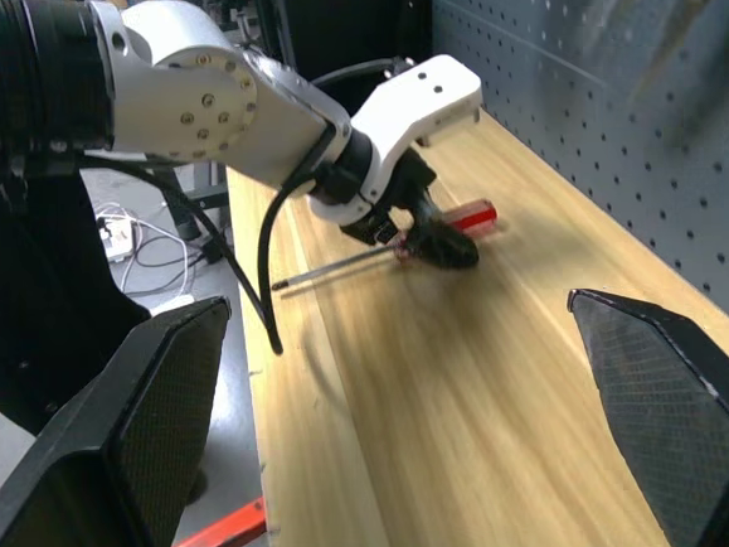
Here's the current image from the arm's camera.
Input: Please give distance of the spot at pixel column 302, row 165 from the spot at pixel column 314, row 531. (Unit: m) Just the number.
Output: 0.191
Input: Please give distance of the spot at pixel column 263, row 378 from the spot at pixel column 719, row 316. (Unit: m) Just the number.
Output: 0.281
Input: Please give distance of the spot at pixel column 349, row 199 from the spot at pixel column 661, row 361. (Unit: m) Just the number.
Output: 0.245
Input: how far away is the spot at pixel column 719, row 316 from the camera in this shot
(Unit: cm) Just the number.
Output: 30.0
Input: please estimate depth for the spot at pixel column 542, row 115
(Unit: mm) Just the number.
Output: 459
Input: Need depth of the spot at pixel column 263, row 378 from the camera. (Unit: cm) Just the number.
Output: 31.0
